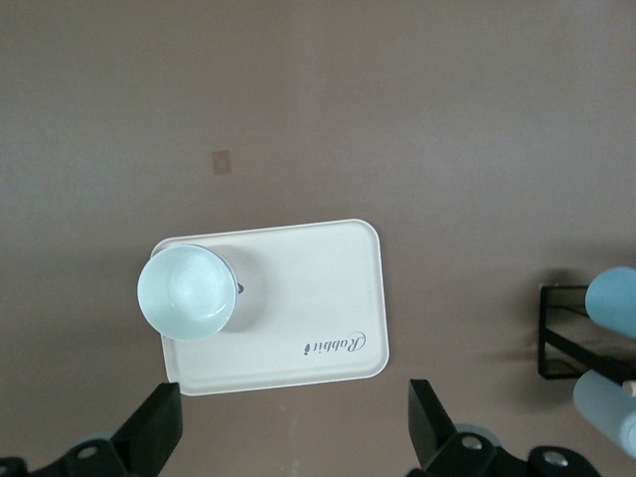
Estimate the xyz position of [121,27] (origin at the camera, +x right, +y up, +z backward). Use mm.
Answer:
(-257, 277, -491)

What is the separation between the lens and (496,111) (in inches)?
19.96

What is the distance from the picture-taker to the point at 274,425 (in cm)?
54.6

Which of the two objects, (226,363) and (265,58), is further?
(226,363)

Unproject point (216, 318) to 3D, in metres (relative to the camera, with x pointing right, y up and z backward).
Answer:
(-0.135, -0.098, -0.496)

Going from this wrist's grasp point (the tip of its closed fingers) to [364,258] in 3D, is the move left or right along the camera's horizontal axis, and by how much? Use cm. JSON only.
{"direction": "right", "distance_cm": 6.8}

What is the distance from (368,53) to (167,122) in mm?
277

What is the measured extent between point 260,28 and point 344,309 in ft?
1.26

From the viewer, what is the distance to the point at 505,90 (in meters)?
0.51

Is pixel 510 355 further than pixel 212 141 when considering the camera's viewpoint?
Yes

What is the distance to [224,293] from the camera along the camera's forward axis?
0.51 meters

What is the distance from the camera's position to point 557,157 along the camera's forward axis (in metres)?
0.51

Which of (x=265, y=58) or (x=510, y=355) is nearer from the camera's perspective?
(x=265, y=58)

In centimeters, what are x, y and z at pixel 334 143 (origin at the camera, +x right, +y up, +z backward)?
(1.8, 13.1, -50.9)

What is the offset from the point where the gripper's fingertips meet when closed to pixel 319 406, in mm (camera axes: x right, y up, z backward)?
(8, -170, -379)

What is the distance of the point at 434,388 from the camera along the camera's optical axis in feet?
1.78

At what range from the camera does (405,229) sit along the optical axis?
521 mm

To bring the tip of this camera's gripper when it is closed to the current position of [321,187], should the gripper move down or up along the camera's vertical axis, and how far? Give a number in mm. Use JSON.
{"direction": "up", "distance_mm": 136}

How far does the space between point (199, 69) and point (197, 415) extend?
0.47 meters

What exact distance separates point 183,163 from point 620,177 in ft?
1.93

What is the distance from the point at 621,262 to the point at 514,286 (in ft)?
0.50

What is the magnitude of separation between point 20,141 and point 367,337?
0.53 metres

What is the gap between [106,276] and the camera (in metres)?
0.52

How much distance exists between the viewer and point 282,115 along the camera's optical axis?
1.654ft

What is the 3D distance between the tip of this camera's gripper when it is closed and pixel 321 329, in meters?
0.37
